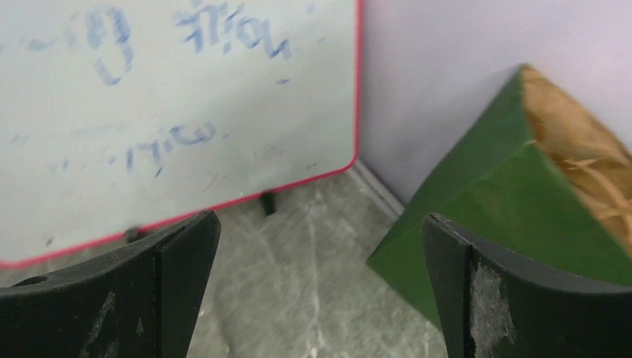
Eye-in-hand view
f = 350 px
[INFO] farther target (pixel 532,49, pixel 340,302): pixel 340,302
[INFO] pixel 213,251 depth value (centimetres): 15
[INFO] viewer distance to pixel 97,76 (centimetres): 31
